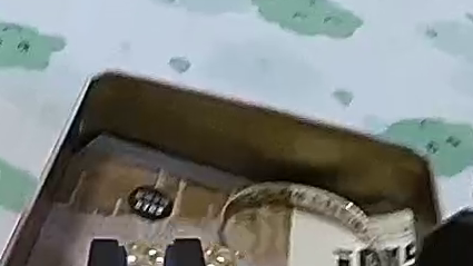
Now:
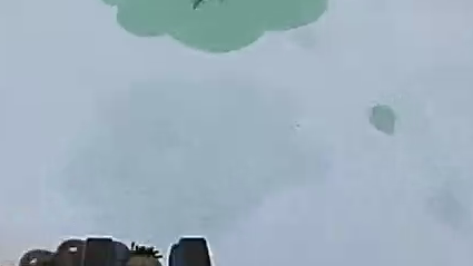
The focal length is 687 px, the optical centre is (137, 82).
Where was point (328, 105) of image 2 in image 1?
out of view
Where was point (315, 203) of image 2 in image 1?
out of view
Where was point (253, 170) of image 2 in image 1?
out of view
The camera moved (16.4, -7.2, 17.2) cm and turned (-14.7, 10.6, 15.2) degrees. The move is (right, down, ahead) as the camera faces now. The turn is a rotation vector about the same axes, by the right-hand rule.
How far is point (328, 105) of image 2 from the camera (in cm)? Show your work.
In image 1: out of view, so can't triangulate
Depth by eye ~ 17.4 cm
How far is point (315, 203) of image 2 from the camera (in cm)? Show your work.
In image 1: out of view, so can't triangulate
Depth by eye ~ 15.7 cm
